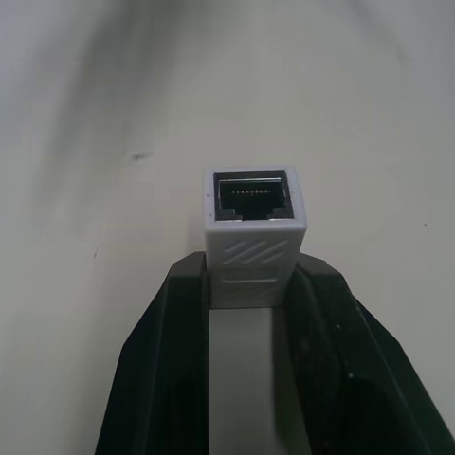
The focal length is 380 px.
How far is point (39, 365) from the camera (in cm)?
9.3
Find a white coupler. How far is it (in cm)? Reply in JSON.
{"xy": [252, 232], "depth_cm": 7.4}
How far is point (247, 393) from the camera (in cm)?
8.6
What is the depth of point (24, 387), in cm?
9.0
